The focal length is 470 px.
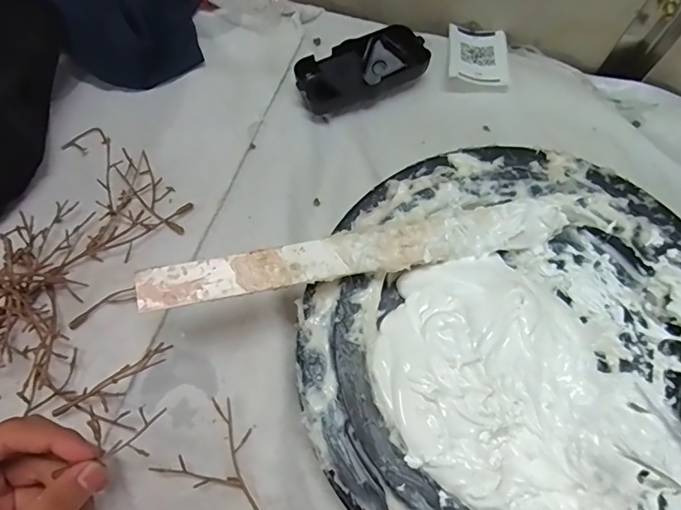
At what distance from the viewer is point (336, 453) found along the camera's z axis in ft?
0.866

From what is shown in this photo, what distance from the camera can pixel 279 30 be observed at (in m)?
0.426

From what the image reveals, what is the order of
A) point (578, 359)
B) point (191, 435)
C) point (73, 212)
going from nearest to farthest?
point (578, 359)
point (191, 435)
point (73, 212)

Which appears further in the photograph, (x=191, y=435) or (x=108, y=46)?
(x=108, y=46)

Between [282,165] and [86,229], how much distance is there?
155 mm

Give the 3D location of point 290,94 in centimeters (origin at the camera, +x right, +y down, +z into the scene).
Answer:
(-4.2, -13.7, 40.4)

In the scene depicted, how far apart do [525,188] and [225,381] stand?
0.794 feet

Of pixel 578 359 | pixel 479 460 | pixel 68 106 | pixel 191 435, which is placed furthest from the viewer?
pixel 68 106

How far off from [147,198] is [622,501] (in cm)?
36.3

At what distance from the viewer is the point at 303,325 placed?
29.2 centimetres

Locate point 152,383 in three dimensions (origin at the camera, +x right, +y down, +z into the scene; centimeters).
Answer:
(-12.6, 8.7, 31.9)

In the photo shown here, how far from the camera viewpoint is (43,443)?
25.5 cm

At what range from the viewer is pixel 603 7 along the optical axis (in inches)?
15.06

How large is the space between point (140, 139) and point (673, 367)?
1.359 ft

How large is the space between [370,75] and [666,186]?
0.830 feet

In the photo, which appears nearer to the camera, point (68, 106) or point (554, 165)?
point (554, 165)

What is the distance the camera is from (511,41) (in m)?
0.428

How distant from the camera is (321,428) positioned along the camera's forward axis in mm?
268

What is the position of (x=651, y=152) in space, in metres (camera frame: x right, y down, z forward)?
(0.253, -0.083, 0.385)

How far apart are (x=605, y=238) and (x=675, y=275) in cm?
4.6

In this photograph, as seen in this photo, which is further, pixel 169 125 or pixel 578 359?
pixel 169 125

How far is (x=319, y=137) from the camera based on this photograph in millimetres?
388

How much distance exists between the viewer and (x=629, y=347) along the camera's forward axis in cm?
29.9
